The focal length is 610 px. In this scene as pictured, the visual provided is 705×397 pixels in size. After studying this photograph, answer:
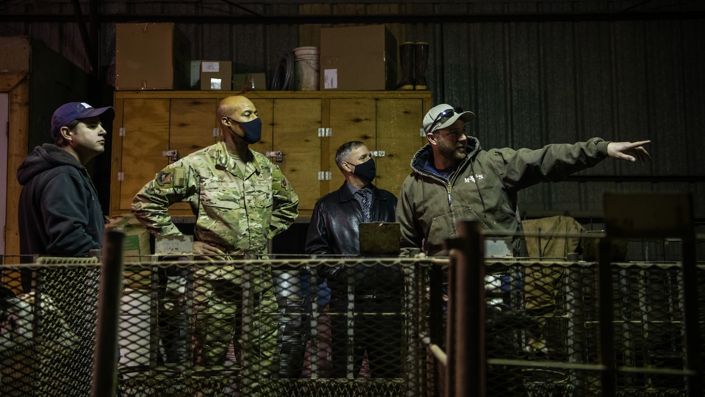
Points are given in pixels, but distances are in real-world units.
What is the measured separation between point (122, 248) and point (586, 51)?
6.73 metres

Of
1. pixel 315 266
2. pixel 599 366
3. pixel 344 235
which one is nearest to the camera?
pixel 599 366

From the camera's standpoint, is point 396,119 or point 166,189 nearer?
point 166,189

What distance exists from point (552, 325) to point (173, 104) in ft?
15.0

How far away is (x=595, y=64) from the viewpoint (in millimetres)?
7035

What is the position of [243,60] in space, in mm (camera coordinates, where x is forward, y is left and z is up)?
(7102, 1263, 1597)

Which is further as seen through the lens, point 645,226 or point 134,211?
point 134,211

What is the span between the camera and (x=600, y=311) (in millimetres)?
1271

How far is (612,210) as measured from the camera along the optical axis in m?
1.28

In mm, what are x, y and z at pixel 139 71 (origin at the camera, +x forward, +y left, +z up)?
(6141, 2136, 1273)

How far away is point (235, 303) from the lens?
3242mm

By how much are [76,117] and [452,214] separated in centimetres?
209

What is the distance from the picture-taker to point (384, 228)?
7.00 ft

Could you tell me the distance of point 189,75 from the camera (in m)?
6.64

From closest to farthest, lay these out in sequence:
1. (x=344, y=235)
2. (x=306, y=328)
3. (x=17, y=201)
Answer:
(x=306, y=328) → (x=344, y=235) → (x=17, y=201)

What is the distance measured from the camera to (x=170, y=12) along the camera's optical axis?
23.4ft

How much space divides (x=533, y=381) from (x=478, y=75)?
5.09 metres

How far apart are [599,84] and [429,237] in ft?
15.4

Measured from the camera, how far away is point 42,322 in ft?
6.35

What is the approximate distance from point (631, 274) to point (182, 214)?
13.9ft

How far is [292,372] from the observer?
240 centimetres

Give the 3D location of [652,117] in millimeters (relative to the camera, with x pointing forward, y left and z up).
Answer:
(6941, -3395, 914)

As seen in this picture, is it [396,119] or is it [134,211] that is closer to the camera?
[134,211]
